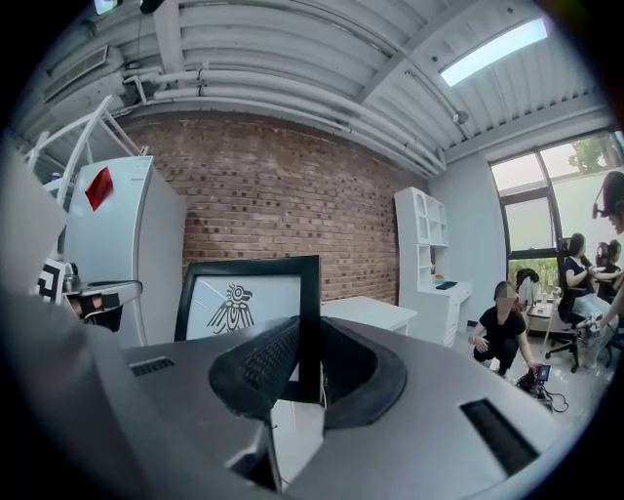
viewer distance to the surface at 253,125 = 42.6in
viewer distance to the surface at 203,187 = 36.6in
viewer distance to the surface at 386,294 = 60.5in
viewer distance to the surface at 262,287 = 4.8in
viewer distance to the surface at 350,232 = 54.7in
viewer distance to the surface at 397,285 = 63.5in
